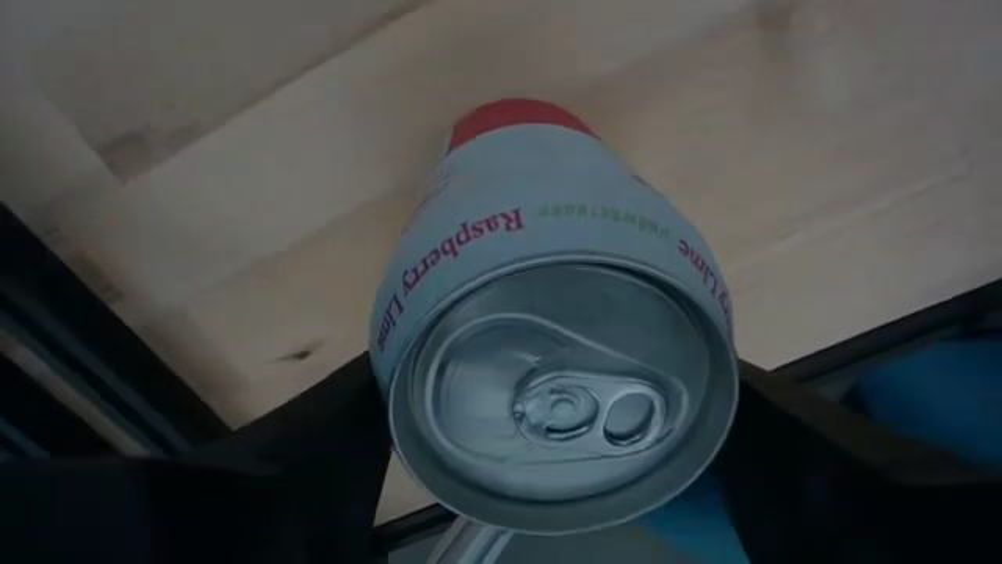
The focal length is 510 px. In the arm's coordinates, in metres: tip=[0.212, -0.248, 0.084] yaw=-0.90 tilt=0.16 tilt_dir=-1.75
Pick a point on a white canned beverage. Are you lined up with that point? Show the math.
White canned beverage: at (555, 361)
Going straight down, the gripper lands at: (551, 375)
Gap right in the picture ~ -0.005 m
Gap up in the picture ~ 0.022 m
Picture right, in the arm's axes = (cos(yaw), sin(yaw)) = (cos(-0.90), sin(-0.90)) = (0.622, -0.783)
Picture up, in the arm's axes = (-sin(yaw), cos(yaw)) = (0.783, 0.622)
Move = gap right * picture right + gap up * picture up = -0.005 * (0.622, -0.783) + 0.022 * (0.783, 0.622) = (0.014, 0.018) m
Goal = tip + move = (0.212, -0.248) + (0.014, 0.018) = (0.226, -0.230) m
Distance to move = sqrt(0.014**2 + 0.018**2) = 0.023 m
Lined up (within 0.02 m)? 0.023 >= 0.02, so no
